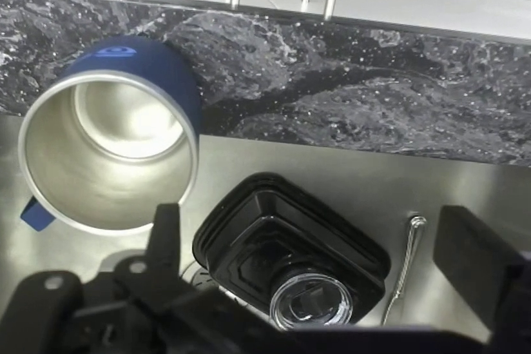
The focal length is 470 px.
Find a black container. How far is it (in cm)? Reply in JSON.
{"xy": [270, 236], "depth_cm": 49.4}
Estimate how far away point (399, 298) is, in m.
0.577
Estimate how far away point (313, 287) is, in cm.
49.8
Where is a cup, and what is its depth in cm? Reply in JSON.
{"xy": [110, 128], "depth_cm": 31.7}
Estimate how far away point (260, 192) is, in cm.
50.1
